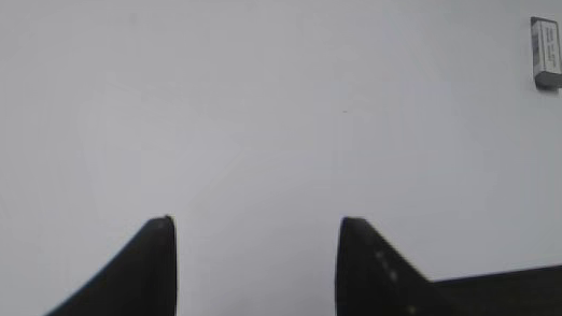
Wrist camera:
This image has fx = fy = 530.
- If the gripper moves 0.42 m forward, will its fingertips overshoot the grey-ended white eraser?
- Yes.
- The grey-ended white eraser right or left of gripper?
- Right.
